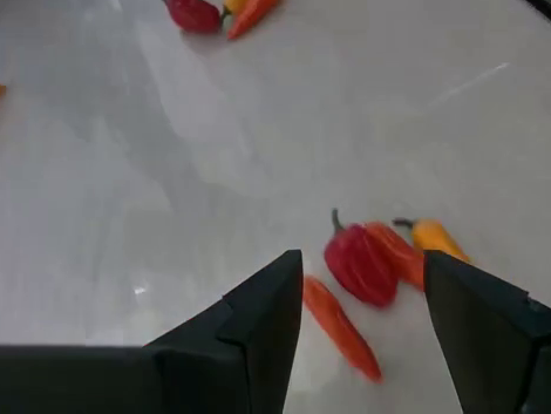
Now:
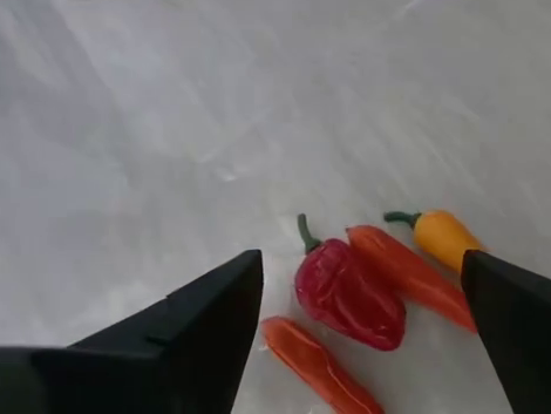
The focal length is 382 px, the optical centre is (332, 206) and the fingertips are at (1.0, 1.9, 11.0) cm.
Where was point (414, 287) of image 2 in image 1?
[406, 268]
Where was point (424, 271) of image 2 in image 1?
[414, 256]
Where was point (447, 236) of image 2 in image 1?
[434, 237]
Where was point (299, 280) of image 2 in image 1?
[328, 250]
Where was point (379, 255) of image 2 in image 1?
[385, 242]
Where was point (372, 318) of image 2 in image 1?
[375, 283]
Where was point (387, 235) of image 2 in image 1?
[392, 231]
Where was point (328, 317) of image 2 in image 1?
[345, 277]
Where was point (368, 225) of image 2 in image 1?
[380, 222]
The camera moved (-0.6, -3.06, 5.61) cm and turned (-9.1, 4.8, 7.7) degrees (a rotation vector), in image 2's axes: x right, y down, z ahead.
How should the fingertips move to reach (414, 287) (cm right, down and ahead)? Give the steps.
In image 1: (406, 268)
Lens distortion: small
Corrected for the turn = (406, 268) rotated by (9.1, -4.8, -7.7) degrees = (376, 198)
Disparity in y = 198 - 287 = -89 px
Pixels from centre = 198 - 206 = -8 px
Depth = (focal length * move down - pixels from centre * move ahead) / disparity = (382 * (-3.06) - (-8) * 5.61) / (-89) = (-1168.92 - (-44.88)) / (-89) = -1124.04 / (-89) = 12.6 cm
Right of the camera = (x - centre x) * depth / focal length = (414 - 332) * 12.6 / 382 = 2.7 cm
Down from the camera = (y - centre y) * depth / focal length = (287 - 206) * 12.6 / 382 = 2.7 cm
From the fingertips = (right, down, depth) - fingertips = (2.7, 2.7, 12.6) - (1.0, 1.9, 11.0) = (1.7, 0.8, 1.6) cm
Between the fingers? maybe
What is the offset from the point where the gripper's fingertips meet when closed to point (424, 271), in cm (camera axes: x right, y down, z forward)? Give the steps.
In image 1: (414, 256)
Lens distortion: small
Corrected for the turn = (414, 256) rotated by (9.1, -4.8, -7.7) degrees = (382, 186)
Disparity in y = 186 - 271 = -85 px
Pixels from centre = 186 - 206 = -20 px
Depth = (focal length * move down - pixels from centre * move ahead) / disparity = (382 * (-3.06) - (-20) * 5.61) / (-85) = (-1168.92 - (-112.2)) / (-85) = -1056.72 / (-85) = 12.4 cm
Right of the camera = (x - centre x) * depth / focal length = (424 - 332) * 12.4 / 382 = 3.0 cm
Down from the camera = (y - centre y) * depth / focal length = (271 - 206) * 12.4 / 382 = 2.1 cm
From the fingertips = (right, down, depth) - fingertips = (3.0, 2.1, 12.4) - (1.0, 1.9, 11.0) = (2.0, 0.2, 1.4) cm
Between the fingers? maybe
